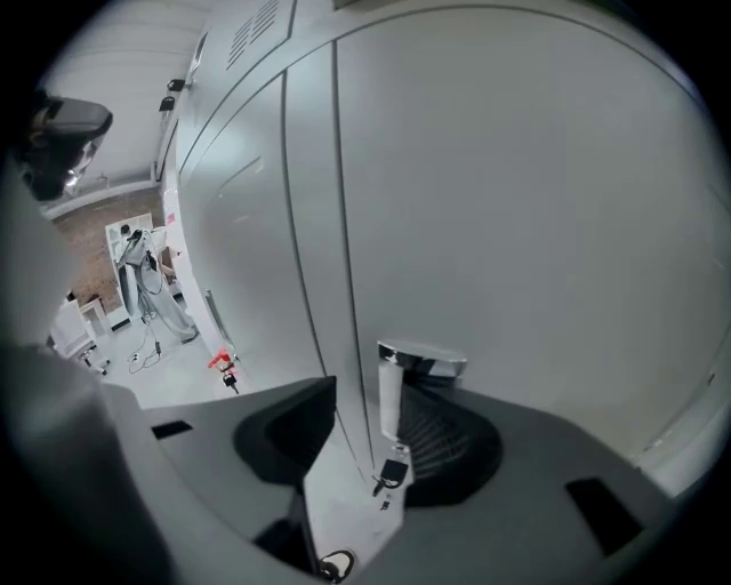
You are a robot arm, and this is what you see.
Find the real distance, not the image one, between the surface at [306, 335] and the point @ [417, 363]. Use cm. around 7.3cm
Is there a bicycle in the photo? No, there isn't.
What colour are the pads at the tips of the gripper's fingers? The pads at the tips of the gripper's fingers are black.
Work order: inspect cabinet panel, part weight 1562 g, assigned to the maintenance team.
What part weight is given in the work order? 1562 g
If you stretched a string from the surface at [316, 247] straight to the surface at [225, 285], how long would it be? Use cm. around 14.4cm
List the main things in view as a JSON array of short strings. ["gripper fingers", "large grey cabinet or machine panel", "red object", "cables on the floor", "brick wall", "white floor"]
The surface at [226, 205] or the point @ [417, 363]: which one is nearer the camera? the point @ [417, 363]
